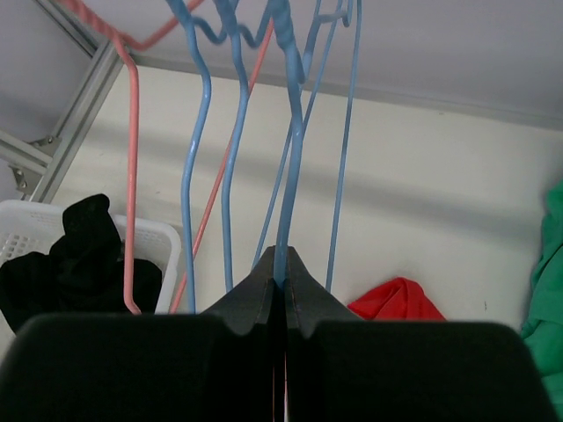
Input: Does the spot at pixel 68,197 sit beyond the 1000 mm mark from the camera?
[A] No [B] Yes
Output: A
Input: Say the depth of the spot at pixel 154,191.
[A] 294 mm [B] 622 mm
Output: B
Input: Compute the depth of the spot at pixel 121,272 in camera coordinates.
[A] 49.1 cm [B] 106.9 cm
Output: A
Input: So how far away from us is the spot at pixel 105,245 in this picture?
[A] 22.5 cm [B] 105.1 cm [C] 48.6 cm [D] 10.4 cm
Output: C
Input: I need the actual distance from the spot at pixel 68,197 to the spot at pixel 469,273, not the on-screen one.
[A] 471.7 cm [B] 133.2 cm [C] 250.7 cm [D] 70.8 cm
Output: D
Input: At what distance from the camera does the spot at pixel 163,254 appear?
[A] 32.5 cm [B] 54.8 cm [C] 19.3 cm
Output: B
